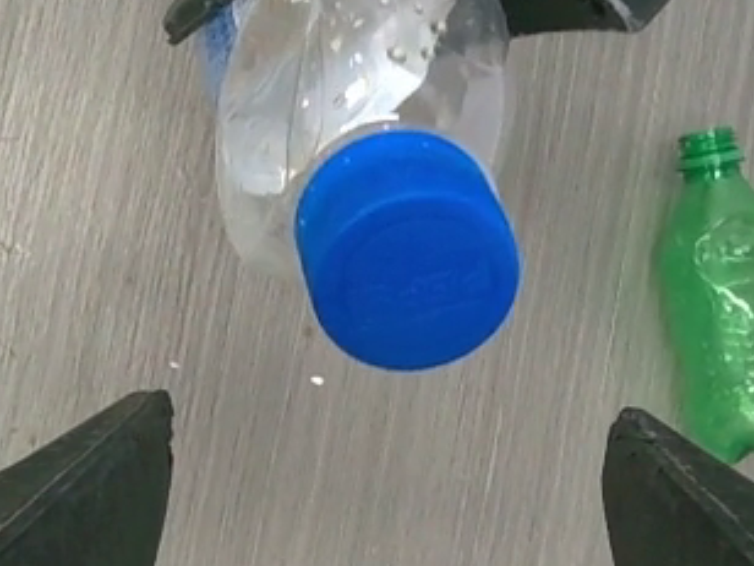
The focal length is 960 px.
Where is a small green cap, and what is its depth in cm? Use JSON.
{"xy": [703, 148], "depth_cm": 44.3}
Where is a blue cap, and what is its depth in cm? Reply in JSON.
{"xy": [410, 258], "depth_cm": 13.8}
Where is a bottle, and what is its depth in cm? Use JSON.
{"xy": [725, 263], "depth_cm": 43.8}
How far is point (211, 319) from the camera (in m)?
0.41
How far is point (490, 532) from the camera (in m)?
0.45
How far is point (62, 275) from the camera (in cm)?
38.5
